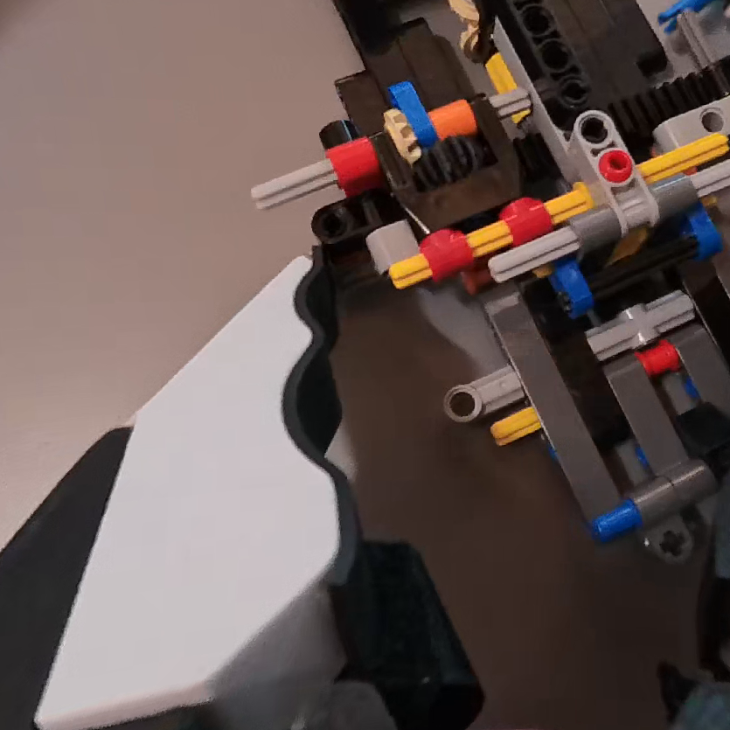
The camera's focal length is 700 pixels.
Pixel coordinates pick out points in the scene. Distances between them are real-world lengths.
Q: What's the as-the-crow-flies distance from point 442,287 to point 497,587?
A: 2.5 inches
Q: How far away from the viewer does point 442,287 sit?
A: 6.0 inches
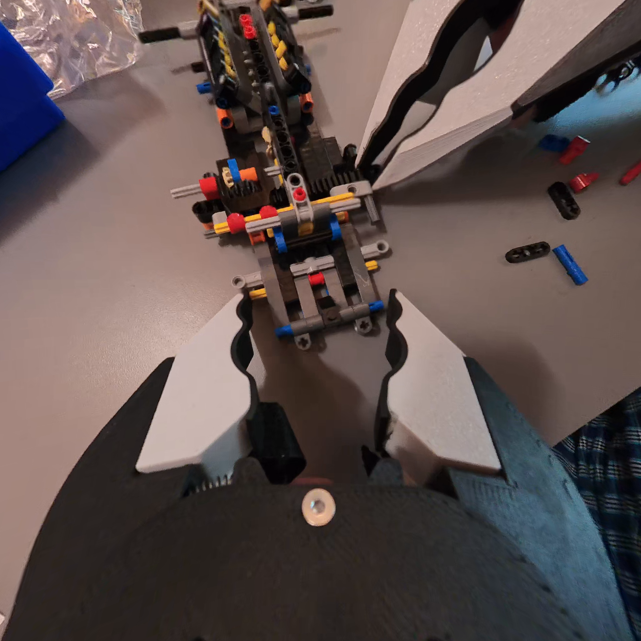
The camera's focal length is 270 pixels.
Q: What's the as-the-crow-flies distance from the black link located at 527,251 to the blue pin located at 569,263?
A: 0.9 inches
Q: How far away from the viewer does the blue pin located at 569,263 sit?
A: 5.9 inches
